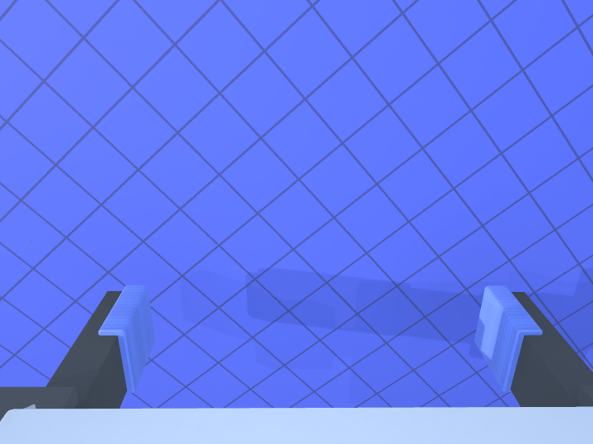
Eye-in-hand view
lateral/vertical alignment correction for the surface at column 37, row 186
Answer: Left: 0.090 metres / up: 0.037 metres.
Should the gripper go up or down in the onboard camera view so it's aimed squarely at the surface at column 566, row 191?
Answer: Up.
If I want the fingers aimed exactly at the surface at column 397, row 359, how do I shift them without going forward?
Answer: Right: 0.034 metres / down: 0.036 metres.
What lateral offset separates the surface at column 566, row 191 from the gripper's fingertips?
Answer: Right: 0.084 metres.
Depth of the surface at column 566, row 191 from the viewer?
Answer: 0.158 metres.
